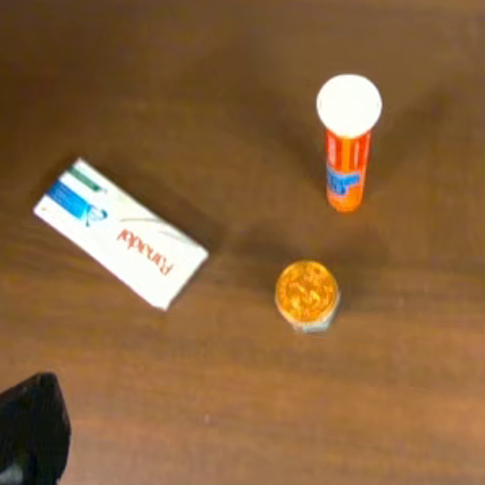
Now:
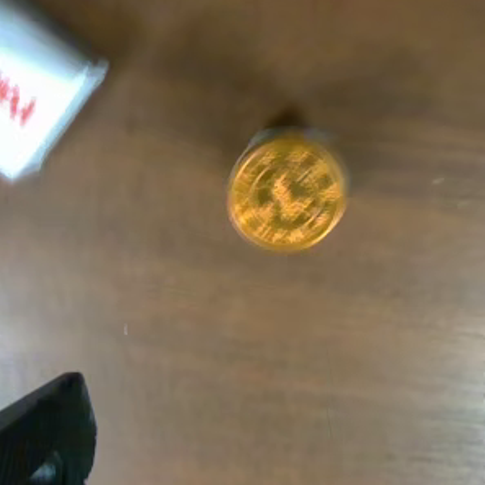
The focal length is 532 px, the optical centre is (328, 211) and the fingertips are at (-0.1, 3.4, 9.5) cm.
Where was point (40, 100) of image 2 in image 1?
[175, 264]
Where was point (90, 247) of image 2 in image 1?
[189, 357]
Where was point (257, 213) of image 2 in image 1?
[290, 300]
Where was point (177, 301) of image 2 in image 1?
[240, 395]
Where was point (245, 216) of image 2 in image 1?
[284, 303]
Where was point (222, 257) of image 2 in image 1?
[270, 361]
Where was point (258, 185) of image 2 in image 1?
[290, 285]
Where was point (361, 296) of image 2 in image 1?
[363, 384]
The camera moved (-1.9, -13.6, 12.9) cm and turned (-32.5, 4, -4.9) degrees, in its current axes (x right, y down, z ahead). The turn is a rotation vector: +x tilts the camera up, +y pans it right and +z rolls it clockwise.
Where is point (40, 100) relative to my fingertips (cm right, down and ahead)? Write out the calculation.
Same point in image 1: (175, 264)
Lens distortion: small
With the camera's turn undone = (175, 264) rotated by (32.5, -4, 4.9) degrees = (121, -79)
Parallax in y = -79 - 100 = -179 px
Pixels from centre = -79 - 211 = -290 px
Depth = (focal length × move down - pixels from centre × move ahead) / parallax = (532 × (-13.6) - (-290) × 12.9) / (-179) = (-7235.2 - (-3741)) / (-179) = -3494.2 / (-179) = 19.5 cm
Right of the camera ≈ -10.7 cm
Down from the camera ≈ -4.1 cm
Offset = (right, down, depth) - fingertips = (-10.7, -4.1, 19.5) - (-0.1, 3.4, 9.5) = (-10.6, -7.5, 10.0) cm
Would the fingertips close on that exact spot? no
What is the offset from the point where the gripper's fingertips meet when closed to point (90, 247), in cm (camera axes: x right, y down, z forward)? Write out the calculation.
Same point in image 1: (189, 357)
Lens distortion: small
With the camera's turn undone = (189, 357) rotated by (32.5, -4, 4.9) degrees = (146, 32)
Parallax in y = 32 - 247 = -215 px
Pixels from centre = 32 - 211 = -179 px
Depth = (focal length × move down - pixels from centre × move ahead) / parallax = (532 × (-13.6) - (-179) × 12.9) / (-215) = (-7235.2 - (-2309.1)) / (-215) = -4926.1 / (-215) = 22.9 cm
Right of the camera = (x - centre x) × depth / focal length = (90 - 328) × 22.9 / 532 = -10.2 cm
Down from the camera = (y - centre y) × depth / focal length = (247 - 211) × 22.9 / 532 = 1.5 cm
Offset = (right, down, depth) - fingertips = (-10.2, 1.5, 22.9) - (-0.1, 3.4, 9.5) = (-10.1, -1.9, 13.4) cm
Would the fingertips close on that exact spot? no
